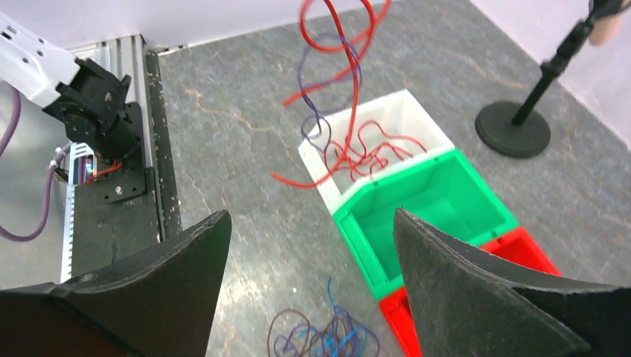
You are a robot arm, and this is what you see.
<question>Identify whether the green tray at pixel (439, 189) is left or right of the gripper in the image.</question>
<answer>Right</answer>
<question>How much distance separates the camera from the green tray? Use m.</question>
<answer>0.472 meters</answer>
